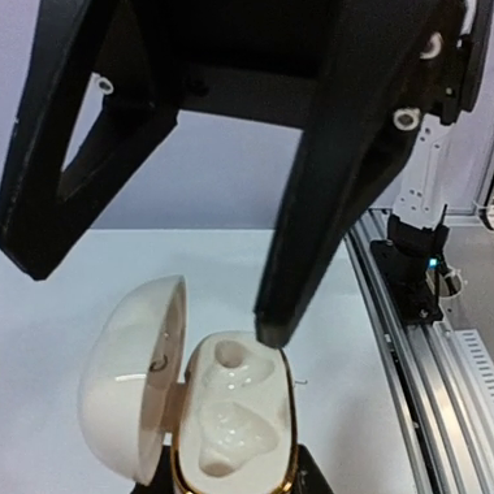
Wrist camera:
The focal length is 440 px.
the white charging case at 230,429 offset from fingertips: Right by 0 millimetres, up by 26 millimetres, back by 11 millimetres.
